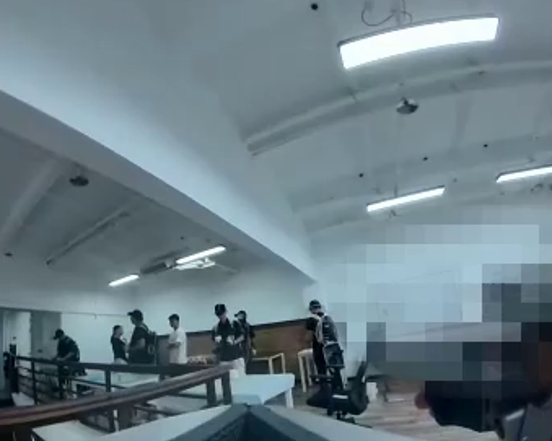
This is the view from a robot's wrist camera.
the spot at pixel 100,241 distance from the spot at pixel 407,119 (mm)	6087
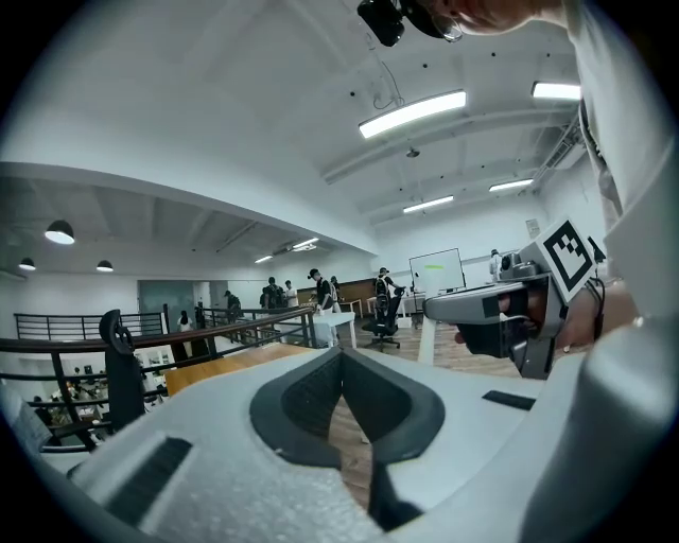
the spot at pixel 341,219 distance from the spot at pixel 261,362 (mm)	3165
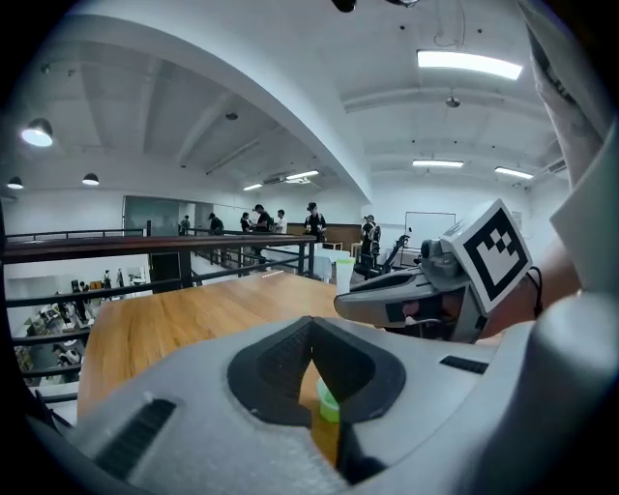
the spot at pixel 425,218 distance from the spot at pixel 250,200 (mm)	6852
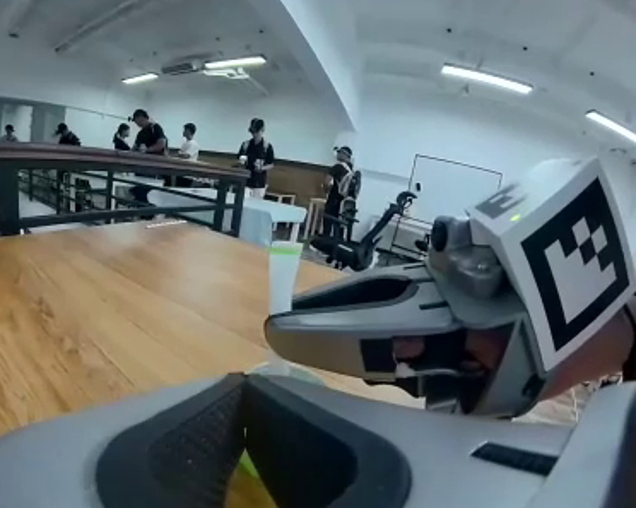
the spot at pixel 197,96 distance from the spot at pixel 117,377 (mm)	6926
